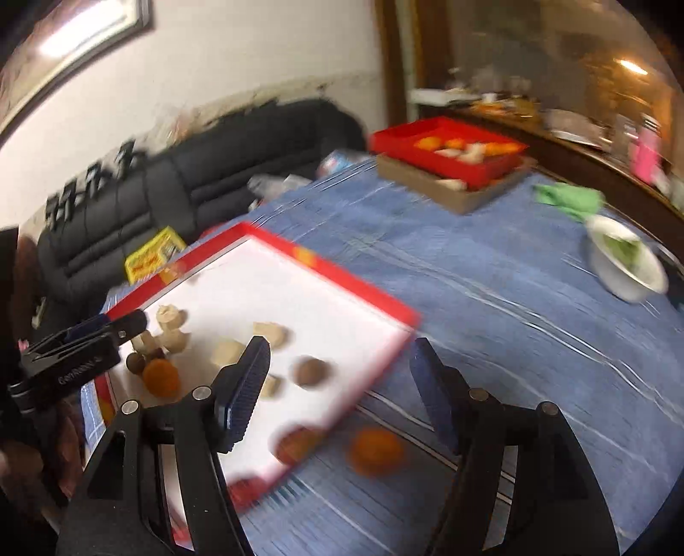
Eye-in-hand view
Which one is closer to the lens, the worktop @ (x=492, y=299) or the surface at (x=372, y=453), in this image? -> the surface at (x=372, y=453)
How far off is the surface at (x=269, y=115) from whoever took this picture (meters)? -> 1.023 m
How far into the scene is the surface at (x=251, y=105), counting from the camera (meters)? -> 1.073 m
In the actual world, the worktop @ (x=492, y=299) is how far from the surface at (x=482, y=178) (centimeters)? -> 19.8 cm
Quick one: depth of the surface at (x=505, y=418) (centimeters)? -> 5.9 cm
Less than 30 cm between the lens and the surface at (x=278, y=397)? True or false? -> true
